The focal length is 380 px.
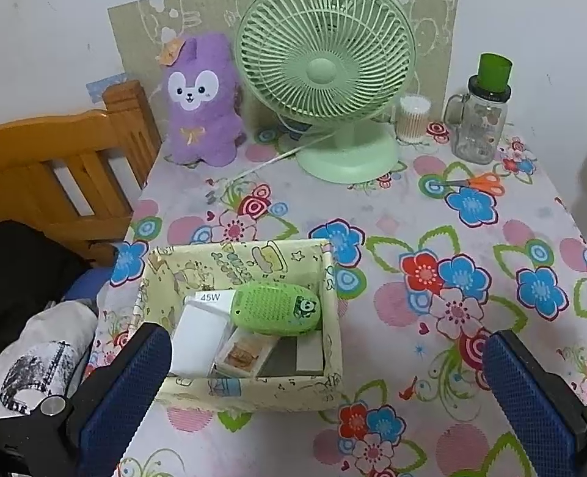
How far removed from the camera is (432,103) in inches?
25.56

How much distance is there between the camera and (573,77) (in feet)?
1.864

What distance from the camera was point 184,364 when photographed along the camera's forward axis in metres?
0.355

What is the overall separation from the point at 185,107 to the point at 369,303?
0.407 metres

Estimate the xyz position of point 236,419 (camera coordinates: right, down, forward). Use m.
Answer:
(-0.062, 0.190, 0.360)

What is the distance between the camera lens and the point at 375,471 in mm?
312

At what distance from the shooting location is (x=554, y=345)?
361mm

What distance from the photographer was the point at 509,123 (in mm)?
670

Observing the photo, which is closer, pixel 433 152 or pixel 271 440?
pixel 271 440

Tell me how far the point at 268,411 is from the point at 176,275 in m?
0.183

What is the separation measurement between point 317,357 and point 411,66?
0.344 meters

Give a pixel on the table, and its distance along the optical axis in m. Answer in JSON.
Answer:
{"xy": [534, 220], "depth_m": 0.489}

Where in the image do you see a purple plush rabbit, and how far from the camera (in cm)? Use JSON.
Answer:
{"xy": [201, 101], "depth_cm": 55.5}

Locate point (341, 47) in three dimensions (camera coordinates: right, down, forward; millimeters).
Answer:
(49, -205, 364)

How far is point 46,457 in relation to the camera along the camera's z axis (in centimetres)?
5.3

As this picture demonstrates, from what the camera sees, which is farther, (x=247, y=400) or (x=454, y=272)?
(x=454, y=272)

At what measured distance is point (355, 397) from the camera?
0.366m

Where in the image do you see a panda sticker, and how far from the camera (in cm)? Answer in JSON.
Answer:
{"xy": [306, 308], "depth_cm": 38.1}

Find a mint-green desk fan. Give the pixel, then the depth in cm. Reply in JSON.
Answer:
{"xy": [327, 68], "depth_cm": 38.7}

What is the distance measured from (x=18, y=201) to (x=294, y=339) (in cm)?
83.9

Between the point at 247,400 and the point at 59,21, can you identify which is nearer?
the point at 247,400
